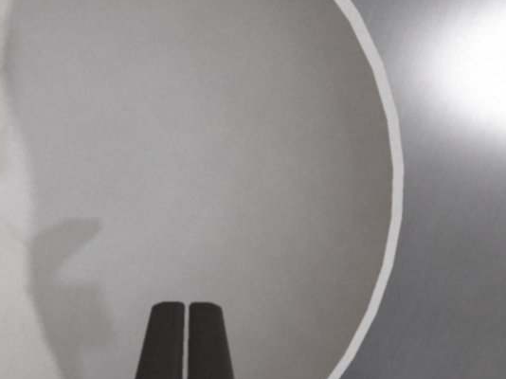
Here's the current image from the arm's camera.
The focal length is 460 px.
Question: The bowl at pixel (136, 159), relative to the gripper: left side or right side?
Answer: left

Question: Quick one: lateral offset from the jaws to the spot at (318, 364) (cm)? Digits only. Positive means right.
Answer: 3.4

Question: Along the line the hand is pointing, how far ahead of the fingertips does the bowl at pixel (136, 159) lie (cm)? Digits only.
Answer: 7.6

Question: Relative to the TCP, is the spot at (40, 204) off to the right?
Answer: no

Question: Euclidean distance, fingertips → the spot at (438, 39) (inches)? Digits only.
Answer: 6.2

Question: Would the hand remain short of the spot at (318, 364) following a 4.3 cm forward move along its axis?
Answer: no

